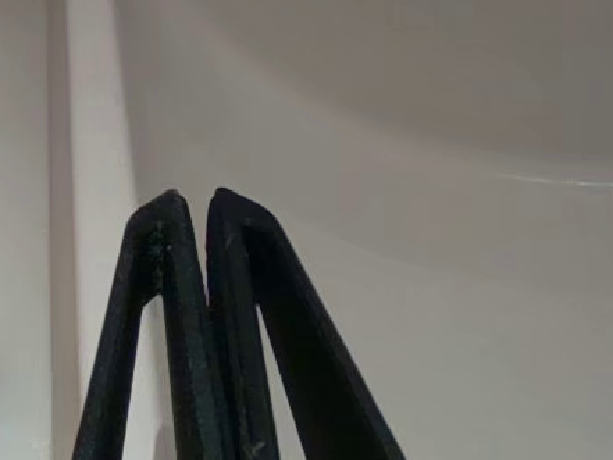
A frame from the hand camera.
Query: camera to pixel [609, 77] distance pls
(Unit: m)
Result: About 0.399 metres
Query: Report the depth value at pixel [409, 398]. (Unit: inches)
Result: About 11.1 inches
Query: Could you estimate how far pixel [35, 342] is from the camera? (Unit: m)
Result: About 0.250 metres
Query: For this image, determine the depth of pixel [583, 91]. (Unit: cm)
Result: About 39.8 centimetres
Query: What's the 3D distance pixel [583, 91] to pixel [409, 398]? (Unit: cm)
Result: About 17.6 centimetres
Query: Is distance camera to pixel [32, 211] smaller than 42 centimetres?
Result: Yes
